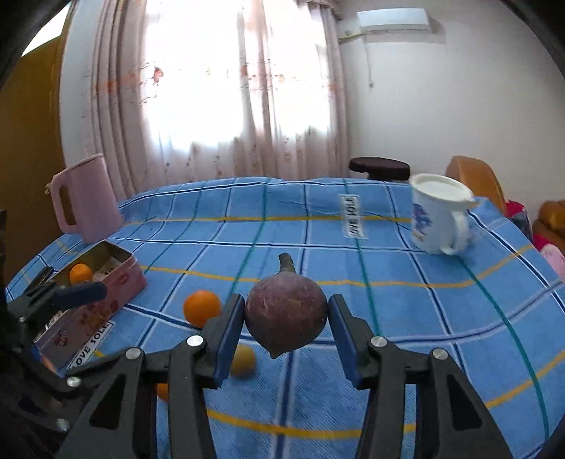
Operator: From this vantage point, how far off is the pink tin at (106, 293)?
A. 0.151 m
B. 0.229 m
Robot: A.
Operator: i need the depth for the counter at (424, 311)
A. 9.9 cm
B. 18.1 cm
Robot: B.
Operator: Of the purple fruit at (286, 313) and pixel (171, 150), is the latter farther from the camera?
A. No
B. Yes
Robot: B.
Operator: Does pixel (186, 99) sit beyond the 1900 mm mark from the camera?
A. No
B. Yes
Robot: A.
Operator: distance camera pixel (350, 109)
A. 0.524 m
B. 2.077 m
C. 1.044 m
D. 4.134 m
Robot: B.
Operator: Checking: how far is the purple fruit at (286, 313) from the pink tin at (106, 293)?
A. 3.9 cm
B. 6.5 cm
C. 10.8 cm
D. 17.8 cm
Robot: D.
